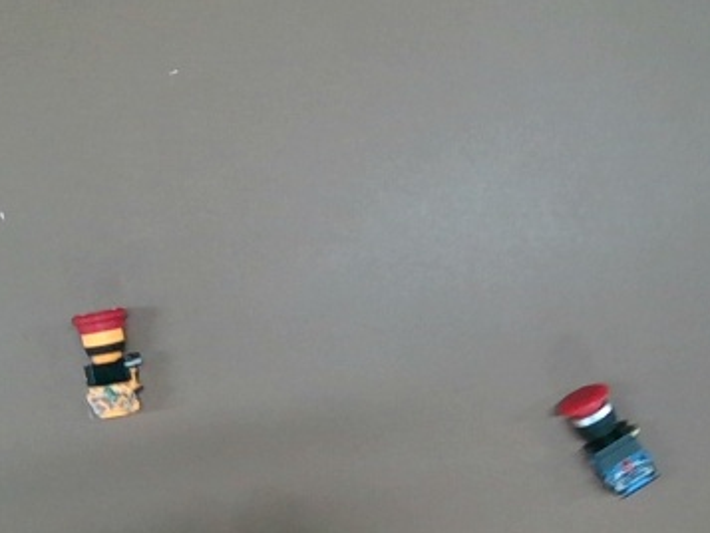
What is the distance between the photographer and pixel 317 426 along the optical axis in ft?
1.866

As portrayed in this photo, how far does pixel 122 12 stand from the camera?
22.99 inches

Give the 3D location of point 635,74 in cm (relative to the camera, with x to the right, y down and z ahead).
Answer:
(20.4, -13.8, 57.5)

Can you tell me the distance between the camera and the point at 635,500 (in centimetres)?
56.2

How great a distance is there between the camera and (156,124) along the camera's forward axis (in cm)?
58.0

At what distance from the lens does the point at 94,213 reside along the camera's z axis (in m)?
0.579

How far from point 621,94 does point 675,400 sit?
229 millimetres

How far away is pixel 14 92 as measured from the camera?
583 millimetres

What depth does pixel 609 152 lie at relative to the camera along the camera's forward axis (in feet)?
1.880

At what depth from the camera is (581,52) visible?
57.6cm

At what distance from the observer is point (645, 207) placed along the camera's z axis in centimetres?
57.1

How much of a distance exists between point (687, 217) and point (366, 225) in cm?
23.5

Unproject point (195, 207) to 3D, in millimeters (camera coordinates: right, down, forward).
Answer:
(-118, -42, 577)

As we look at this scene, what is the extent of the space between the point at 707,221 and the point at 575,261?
0.100 m

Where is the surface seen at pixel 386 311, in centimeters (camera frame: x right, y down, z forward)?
(2.4, 3.4, 57.2)

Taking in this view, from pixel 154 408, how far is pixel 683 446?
398 millimetres

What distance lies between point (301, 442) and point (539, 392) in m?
0.182

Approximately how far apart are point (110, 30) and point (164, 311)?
209 millimetres
